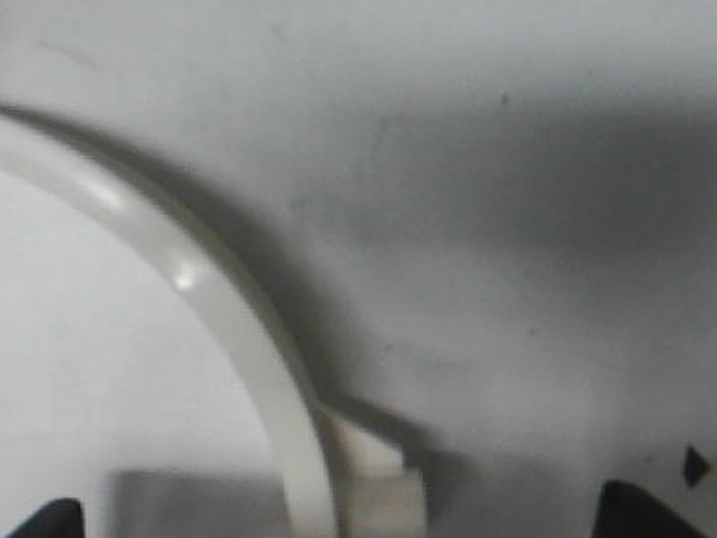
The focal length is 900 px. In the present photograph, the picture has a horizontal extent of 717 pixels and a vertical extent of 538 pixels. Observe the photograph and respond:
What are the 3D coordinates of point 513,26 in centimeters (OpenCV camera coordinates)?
(2.2, -3.5, 13.4)

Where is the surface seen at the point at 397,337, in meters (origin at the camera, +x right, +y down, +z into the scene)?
(0.006, 0.010, 0.136)

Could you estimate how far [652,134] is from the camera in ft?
0.446

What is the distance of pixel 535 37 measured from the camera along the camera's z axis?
0.134m

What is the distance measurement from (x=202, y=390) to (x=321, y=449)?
0.027m

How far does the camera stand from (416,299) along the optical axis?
0.136 metres

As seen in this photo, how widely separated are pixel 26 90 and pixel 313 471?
67mm

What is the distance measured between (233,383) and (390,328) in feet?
0.083

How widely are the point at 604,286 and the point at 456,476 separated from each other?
0.037 m

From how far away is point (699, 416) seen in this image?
0.139 m

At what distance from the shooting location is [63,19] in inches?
5.07

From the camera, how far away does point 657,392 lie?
0.454ft

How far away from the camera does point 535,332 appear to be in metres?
0.137

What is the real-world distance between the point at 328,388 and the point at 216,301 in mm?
29

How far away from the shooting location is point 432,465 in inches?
5.41

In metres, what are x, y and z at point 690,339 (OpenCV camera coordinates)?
(0.050, 0.011, 0.138)

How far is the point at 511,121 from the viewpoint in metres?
0.135
